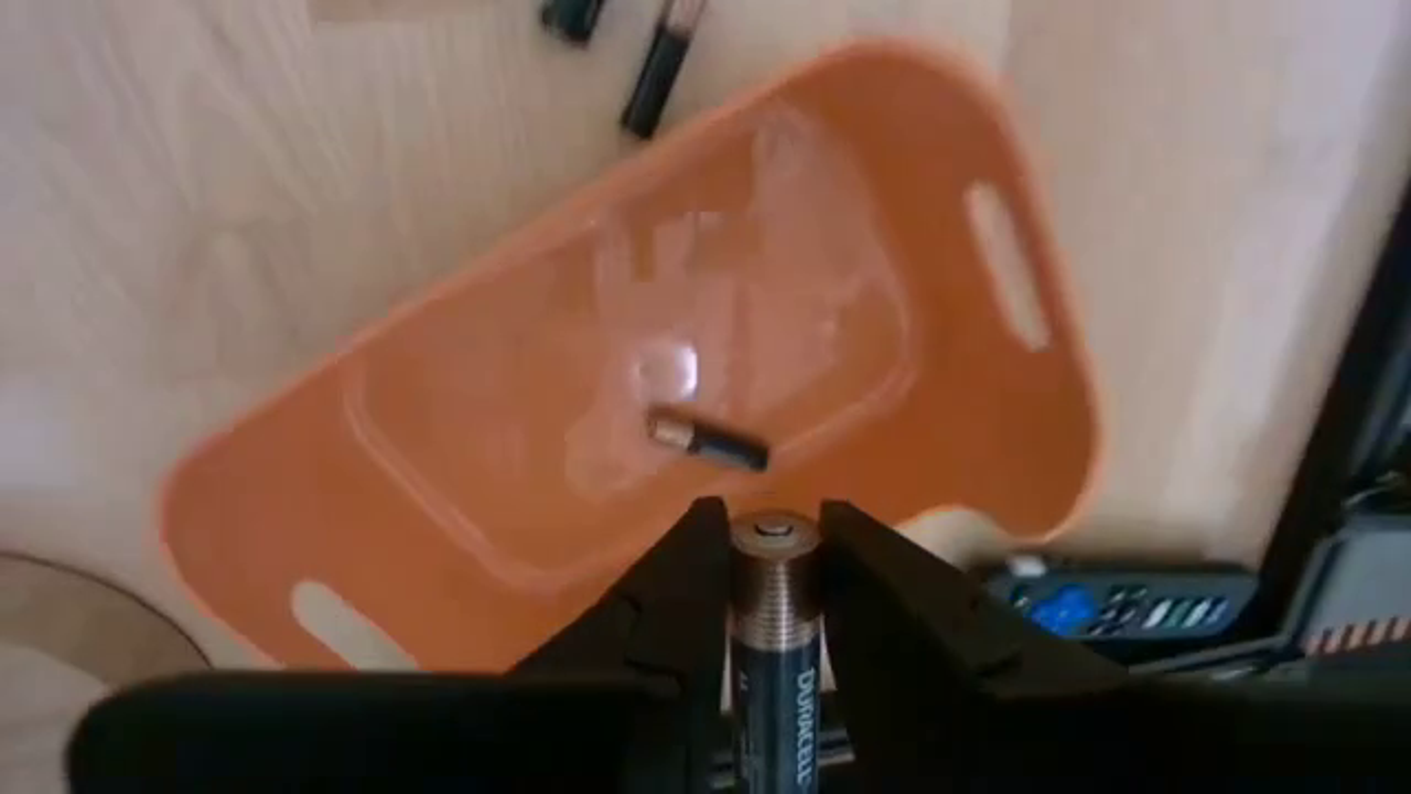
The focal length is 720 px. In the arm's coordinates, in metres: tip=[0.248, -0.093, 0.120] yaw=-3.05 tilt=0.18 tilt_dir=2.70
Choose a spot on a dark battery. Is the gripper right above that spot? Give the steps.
Dark battery: pixel (777, 616)
Spot straight below the gripper: (776, 523)
Error right in the picture ≈ -0.004 m
Error up in the picture ≈ -0.002 m
Picture right, in the arm's axes = (cos(yaw), sin(yaw)) = (cos(-3.05), sin(-3.05)) = (-0.996, -0.091)
Picture up, in the arm's axes = (-sin(yaw), cos(yaw)) = (0.091, -0.996)
Move = error right × picture right + error up × picture up = -0.004 × (-0.996, -0.091) + (-0.002) × (0.091, -0.996) = (0.004, 0.002) m
Goal = tip + move = (0.248, -0.093) + (0.004, 0.002) = (0.252, -0.091) m
Distance to move = √(0.004² + 0.002²) = 0.004 m
Lined up (within 0.02 m)? 0.004 < 0.02, so yes
